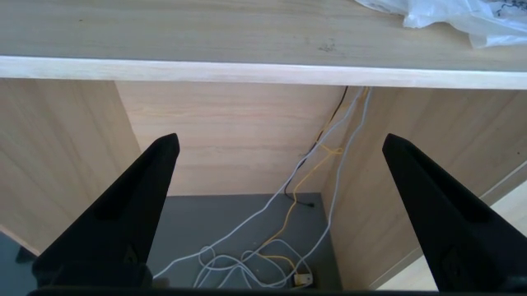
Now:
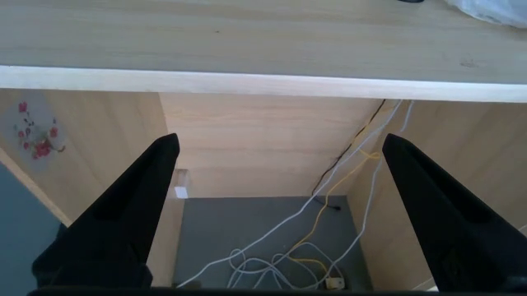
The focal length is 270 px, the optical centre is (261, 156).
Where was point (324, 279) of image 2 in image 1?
[291, 276]
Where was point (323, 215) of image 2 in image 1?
[293, 212]
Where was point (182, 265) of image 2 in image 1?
[150, 262]
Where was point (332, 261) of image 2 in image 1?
[301, 257]
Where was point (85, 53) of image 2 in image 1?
out of view
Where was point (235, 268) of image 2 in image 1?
[204, 265]
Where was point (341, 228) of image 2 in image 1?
[312, 225]
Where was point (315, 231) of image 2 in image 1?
[286, 228]
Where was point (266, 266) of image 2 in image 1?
[235, 263]
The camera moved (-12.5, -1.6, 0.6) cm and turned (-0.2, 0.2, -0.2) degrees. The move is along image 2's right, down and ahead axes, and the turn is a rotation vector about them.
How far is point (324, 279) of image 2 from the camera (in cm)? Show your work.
Same point in image 1: (291, 276)
Lens distortion: small
With the camera's turn undone = (291, 276) rotated by (0.2, -0.2, 0.2) degrees = (290, 275)
Disparity in x = 290 - 324 = -34 px
Pixels from centre = 290 - 261 = 29 px
Depth = (focal length * move right - pixels from centre * move ahead) / disparity = (270 * (-12.5) - 29 * 0.6) / (-34) = (-3375 - 17.4) / (-34) = -3392.4 / (-34) = 99.8 cm
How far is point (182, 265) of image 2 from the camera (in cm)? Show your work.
Same point in image 1: (150, 262)
Lens distortion: small
With the camera's turn undone = (150, 262) rotated by (0.2, -0.2, 0.2) degrees = (149, 261)
Disparity in x = 149 - 182 = -33 px
Pixels from centre = 149 - 261 = -112 px
Depth = (focal length * move right - pixels from centre * move ahead) / disparity = (270 * (-12.5) - (-112) * 0.6) / (-33) = (-3375 - (-67.2)) / (-33) = -3307.8 / (-33) = 100.2 cm
